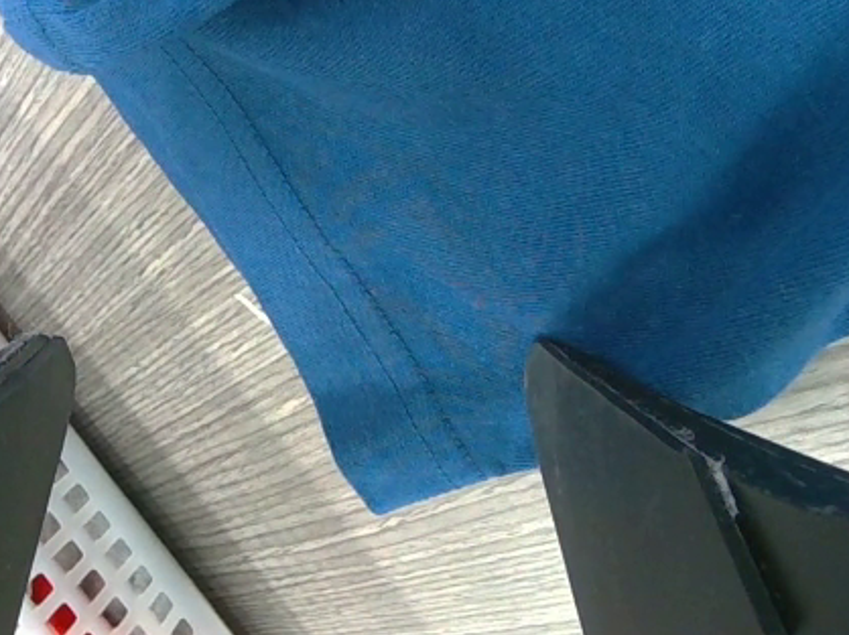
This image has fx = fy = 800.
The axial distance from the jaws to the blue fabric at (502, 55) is 20 mm.
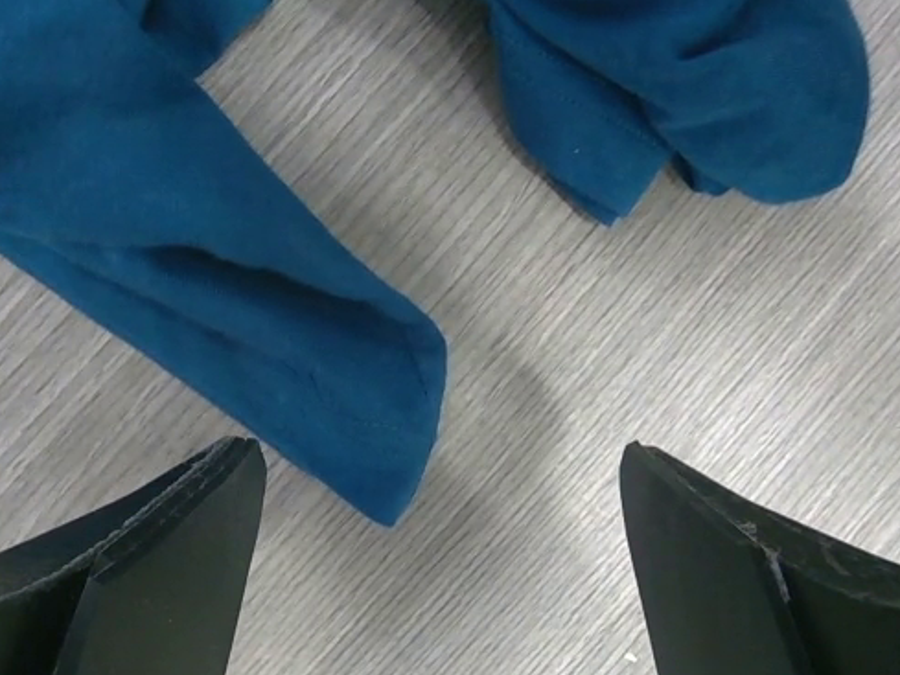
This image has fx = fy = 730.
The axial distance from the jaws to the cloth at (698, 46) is 60 mm.
